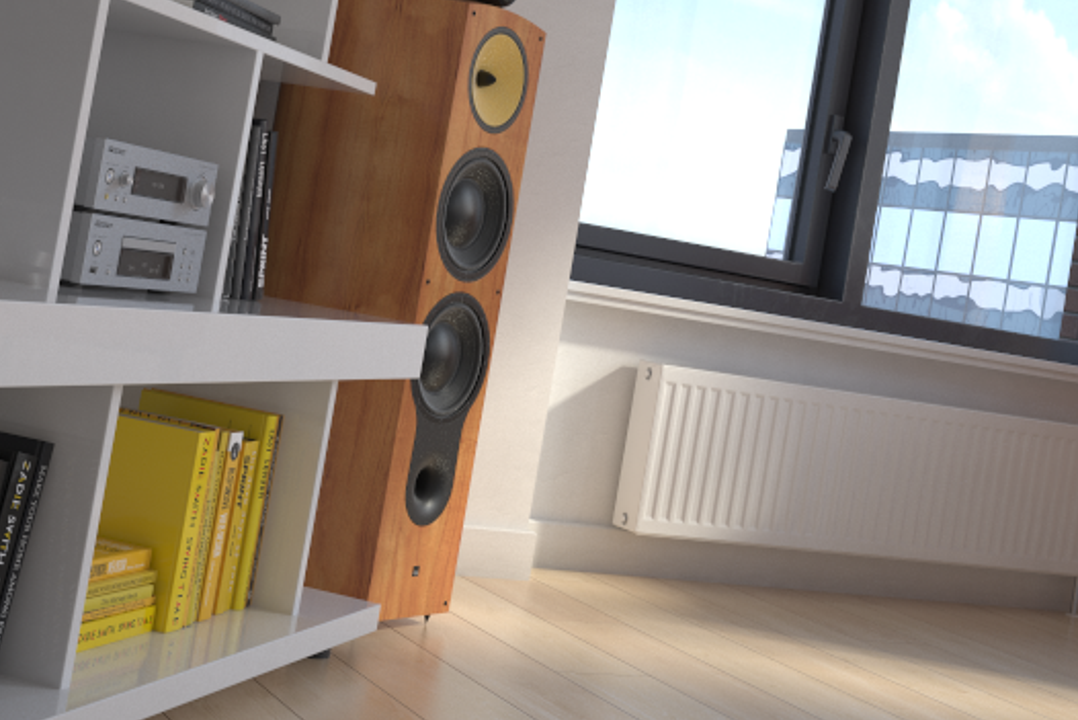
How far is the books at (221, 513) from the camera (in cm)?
243.4
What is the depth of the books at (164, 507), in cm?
237.2
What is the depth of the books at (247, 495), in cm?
256.8
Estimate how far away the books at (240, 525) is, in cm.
254.0
